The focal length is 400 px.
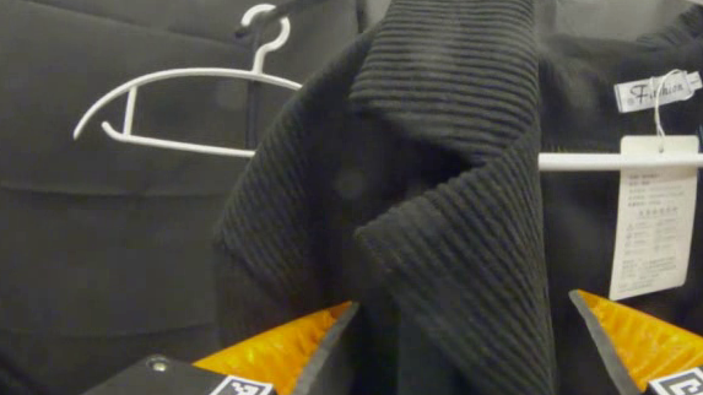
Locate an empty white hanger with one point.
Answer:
(190, 108)

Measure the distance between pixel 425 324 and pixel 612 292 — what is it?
0.453 feet

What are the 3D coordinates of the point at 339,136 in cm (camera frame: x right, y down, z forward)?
(-0.5, -2.5, 14.3)

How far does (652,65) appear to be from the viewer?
0.154 metres

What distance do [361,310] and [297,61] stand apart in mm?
982

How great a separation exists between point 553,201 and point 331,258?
0.109m

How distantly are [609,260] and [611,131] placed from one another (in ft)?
0.253

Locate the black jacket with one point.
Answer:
(460, 174)

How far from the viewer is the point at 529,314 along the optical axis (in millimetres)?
92

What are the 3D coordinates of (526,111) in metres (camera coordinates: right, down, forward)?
(0.048, -0.026, 0.098)

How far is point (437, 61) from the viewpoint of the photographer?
0.336 ft

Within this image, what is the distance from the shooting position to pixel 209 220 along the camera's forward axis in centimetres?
87.2

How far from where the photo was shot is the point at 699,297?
15.3 cm

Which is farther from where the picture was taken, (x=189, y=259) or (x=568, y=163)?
(x=189, y=259)

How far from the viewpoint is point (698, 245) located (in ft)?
0.504

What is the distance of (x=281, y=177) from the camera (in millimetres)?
142

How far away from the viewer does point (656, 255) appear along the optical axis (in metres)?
0.160

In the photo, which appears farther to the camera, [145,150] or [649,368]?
[145,150]

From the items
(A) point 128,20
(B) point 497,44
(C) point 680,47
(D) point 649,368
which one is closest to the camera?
(D) point 649,368
